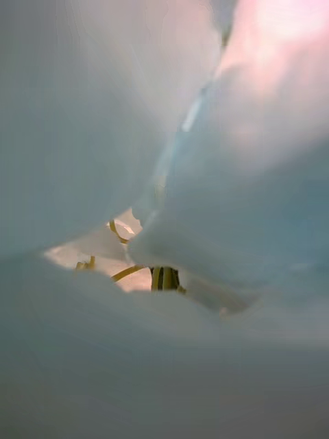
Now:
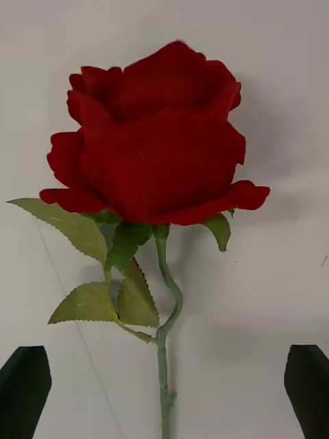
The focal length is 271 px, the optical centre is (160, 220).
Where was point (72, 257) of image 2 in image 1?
out of view
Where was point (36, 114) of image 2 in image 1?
out of view
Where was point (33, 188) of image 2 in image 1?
out of view
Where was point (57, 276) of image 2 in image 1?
out of view
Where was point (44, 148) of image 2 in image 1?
out of view
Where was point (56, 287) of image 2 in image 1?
out of view
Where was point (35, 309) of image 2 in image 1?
out of view
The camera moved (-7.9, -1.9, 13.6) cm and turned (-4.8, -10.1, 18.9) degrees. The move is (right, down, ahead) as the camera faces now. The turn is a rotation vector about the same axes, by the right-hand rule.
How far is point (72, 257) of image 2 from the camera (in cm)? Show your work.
Same point in image 1: out of view, so can't triangulate
Depth ≈ 18.5 cm
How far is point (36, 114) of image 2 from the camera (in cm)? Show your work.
Same point in image 1: out of view, so can't triangulate
Depth ≈ 16.8 cm
